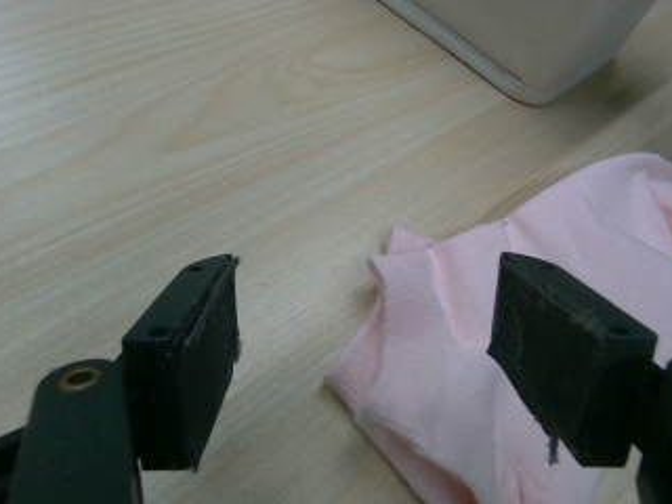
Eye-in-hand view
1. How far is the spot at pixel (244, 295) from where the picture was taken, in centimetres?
15.1 centimetres
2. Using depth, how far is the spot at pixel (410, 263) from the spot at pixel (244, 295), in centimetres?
6.2 centimetres
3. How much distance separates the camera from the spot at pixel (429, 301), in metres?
0.163 metres
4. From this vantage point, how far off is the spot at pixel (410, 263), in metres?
0.170 metres
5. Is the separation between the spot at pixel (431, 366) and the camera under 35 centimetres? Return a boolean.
true
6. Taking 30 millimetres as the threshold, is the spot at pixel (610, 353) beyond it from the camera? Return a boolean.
true
